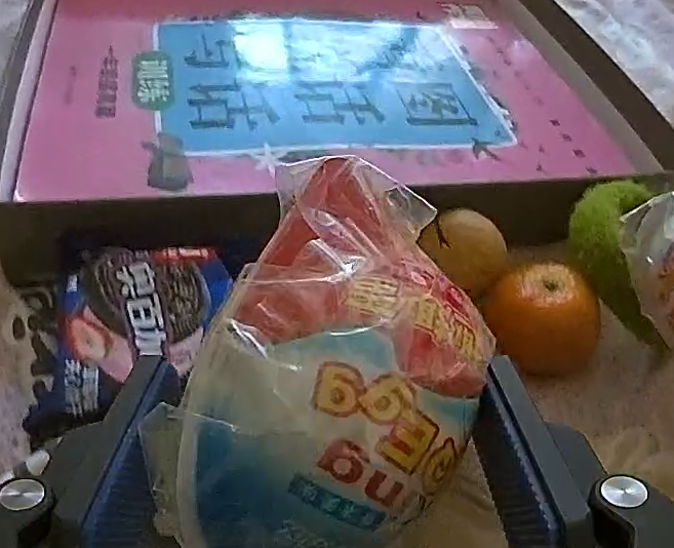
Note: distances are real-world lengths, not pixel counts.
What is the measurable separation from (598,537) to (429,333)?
0.042 metres

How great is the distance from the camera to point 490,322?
0.212 meters

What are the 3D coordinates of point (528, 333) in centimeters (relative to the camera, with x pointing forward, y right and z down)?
(20.2, 6.3, 2.0)

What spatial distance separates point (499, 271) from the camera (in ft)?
0.723

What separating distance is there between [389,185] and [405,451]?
51 millimetres

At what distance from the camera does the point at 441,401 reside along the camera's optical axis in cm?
9.8

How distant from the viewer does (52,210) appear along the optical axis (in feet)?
0.609

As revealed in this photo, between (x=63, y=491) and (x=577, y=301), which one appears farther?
(x=577, y=301)

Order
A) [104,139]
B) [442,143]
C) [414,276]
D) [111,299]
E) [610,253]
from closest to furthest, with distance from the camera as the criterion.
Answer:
1. [414,276]
2. [111,299]
3. [610,253]
4. [104,139]
5. [442,143]

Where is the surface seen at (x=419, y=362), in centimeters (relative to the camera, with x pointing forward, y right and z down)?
(9.7, 1.3, 1.4)

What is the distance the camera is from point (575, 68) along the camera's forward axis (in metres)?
0.344

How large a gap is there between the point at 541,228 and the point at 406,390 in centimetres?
17.7

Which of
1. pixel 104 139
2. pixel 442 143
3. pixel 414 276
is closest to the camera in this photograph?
pixel 414 276

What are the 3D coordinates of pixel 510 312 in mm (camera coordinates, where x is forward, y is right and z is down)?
(206, 58, 13)

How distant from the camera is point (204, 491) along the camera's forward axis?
0.090 metres

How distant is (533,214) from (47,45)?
0.249 metres

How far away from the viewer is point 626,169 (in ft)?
0.971

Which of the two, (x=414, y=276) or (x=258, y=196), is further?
(x=258, y=196)

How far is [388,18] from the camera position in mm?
360

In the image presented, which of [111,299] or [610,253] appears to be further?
[610,253]

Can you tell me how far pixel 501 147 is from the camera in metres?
0.293

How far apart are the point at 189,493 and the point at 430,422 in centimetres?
3.8

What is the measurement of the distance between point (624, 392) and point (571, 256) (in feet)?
0.177
